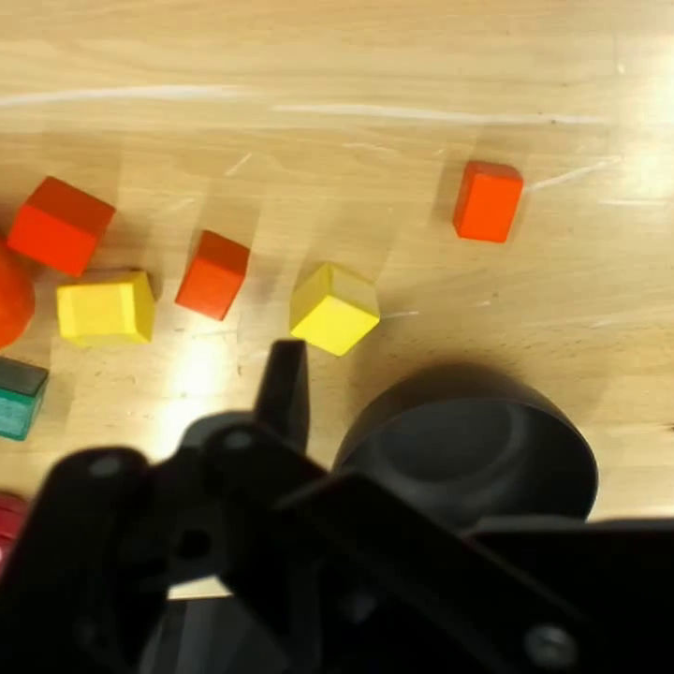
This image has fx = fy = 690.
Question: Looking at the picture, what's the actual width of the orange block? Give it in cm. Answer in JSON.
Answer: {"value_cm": 3.3}

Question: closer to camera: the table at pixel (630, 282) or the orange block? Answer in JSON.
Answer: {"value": "orange block"}

